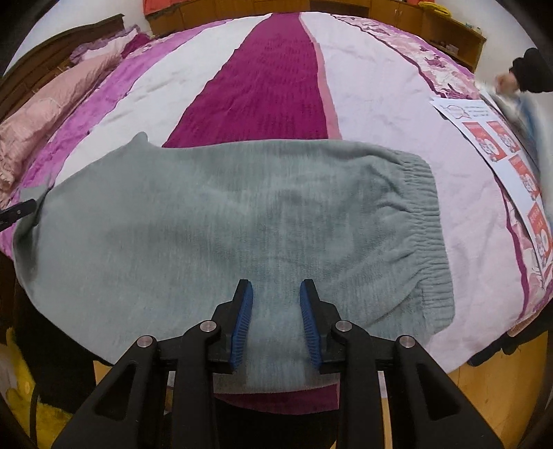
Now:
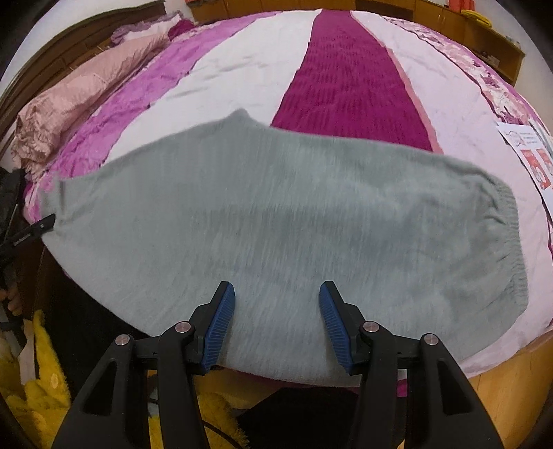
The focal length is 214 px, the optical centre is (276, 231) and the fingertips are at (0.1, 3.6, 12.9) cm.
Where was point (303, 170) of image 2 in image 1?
[173, 183]
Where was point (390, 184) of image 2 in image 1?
[250, 185]
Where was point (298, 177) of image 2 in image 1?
[167, 192]
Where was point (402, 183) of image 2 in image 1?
[265, 182]
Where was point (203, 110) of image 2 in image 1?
[124, 134]
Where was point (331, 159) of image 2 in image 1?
[197, 169]
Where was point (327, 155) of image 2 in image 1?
[194, 166]
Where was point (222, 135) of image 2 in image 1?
[122, 160]
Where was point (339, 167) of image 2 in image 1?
[202, 176]
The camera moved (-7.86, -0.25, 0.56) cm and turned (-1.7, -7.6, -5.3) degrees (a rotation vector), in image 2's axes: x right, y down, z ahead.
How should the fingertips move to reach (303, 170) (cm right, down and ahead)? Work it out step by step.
Same point in image 1: (173, 183)
Lens distortion: too large to triangulate
Depth ≈ 15.5 cm
Right of the camera ≈ 2.0 cm
Down from the camera ≈ -4.6 cm
From the fingertips = (right, down, depth) - fingertips = (2.0, -4.6, 15.5) - (0.1, 3.6, 12.9) = (1.9, -8.2, 2.6) cm
Between the fingers? no
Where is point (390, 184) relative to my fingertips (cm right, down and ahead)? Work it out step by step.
Same point in image 1: (250, 185)
Lens distortion: too large to triangulate
Depth ≈ 13.9 cm
Right of the camera ≈ 8.4 cm
Down from the camera ≈ -3.4 cm
From the fingertips = (right, down, depth) - fingertips = (8.4, -3.4, 13.9) - (0.1, 3.6, 12.9) = (8.3, -7.0, 1.0) cm
Between the fingers? no
